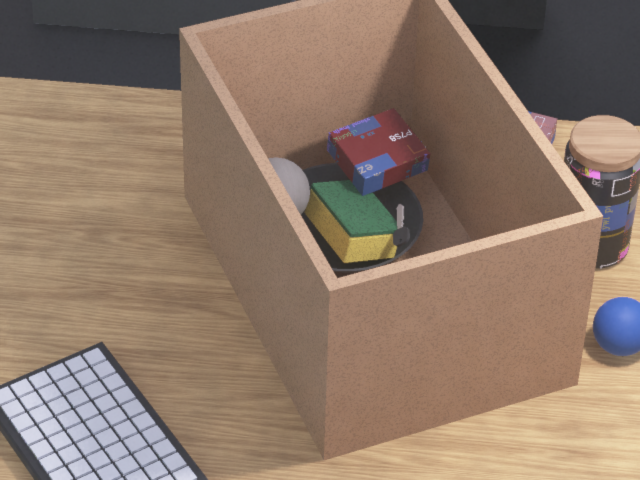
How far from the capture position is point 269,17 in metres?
2.135

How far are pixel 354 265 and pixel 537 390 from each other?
0.236 m

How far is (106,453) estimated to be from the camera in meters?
2.000

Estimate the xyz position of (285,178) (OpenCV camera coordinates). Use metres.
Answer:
(-0.034, -0.060, 2.154)

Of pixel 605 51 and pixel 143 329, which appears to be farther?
pixel 605 51

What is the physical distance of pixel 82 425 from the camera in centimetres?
202.0

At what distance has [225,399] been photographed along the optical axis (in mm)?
2069

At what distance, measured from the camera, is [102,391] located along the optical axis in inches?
80.72

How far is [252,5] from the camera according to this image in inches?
146.34

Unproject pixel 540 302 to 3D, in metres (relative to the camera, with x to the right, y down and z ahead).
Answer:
(0.199, 0.056, 1.986)

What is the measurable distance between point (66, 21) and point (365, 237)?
68.79 inches

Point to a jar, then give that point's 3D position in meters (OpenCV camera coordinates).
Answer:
[608, 178], at (0.276, -0.059, 2.114)

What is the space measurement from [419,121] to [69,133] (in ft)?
1.221

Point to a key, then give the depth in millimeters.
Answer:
(401, 231), 2145 millimeters

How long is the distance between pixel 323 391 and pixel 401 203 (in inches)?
13.26

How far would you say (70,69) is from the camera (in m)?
3.708

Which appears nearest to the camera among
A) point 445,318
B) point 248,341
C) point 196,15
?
point 445,318

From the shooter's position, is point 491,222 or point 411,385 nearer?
point 411,385

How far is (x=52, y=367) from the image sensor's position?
207.1cm
